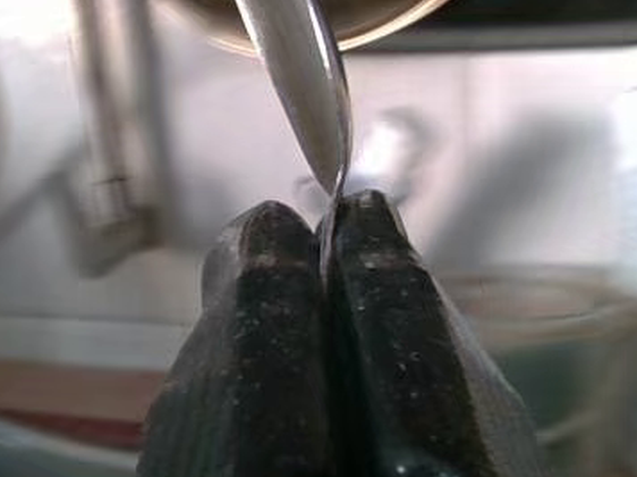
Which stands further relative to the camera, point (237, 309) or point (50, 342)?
point (50, 342)

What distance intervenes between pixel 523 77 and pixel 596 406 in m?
0.170

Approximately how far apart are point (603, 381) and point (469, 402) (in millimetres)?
289

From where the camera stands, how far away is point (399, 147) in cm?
33.6

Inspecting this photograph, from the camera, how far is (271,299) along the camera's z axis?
2.80 inches

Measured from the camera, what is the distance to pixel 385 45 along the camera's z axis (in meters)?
0.388

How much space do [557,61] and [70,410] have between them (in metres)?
0.359

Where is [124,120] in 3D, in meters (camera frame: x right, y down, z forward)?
(-0.119, -0.072, 0.430)

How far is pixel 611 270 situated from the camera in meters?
0.402

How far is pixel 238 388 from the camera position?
0.202ft

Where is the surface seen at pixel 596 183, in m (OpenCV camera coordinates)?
(0.146, -0.030, 0.398)

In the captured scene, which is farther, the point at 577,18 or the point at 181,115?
the point at 181,115

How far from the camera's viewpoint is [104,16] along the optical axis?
16.38 inches

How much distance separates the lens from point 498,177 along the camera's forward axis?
0.409 metres

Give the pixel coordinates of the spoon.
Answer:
(283, 27)

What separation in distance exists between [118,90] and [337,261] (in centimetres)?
37.5

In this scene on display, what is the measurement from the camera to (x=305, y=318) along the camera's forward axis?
7.0 centimetres

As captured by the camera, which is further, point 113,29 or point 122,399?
point 122,399
